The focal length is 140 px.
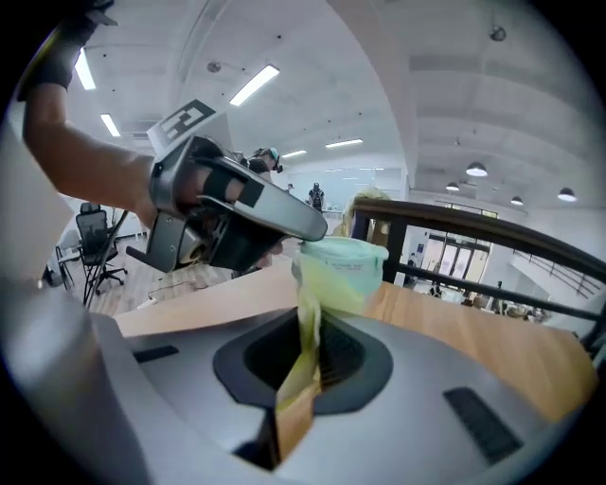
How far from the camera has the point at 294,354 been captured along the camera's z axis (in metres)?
0.087

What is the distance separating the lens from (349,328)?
0.233 feet

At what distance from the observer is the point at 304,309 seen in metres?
0.093

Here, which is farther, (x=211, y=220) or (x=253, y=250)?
(x=253, y=250)

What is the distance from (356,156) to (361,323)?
5.664 meters

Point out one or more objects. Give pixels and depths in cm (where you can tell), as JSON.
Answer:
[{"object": "cloth", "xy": [305, 351], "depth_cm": 8.9}, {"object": "container", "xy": [346, 270]}]

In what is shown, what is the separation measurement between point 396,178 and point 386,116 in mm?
2033

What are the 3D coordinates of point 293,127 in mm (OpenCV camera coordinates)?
(-508, -3798, 4163)

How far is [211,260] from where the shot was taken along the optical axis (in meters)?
0.132

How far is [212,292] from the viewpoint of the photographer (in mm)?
319

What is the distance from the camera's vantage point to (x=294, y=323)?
89 millimetres

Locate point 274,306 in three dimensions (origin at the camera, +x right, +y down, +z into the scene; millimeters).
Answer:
(-77, 156, 302)

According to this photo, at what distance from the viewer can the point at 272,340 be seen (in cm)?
6.8

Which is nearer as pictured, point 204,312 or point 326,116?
point 204,312

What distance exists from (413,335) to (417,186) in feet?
22.436

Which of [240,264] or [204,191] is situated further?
[240,264]

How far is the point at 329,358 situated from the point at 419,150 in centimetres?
595.2

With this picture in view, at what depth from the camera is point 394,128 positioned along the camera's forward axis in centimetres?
326.7
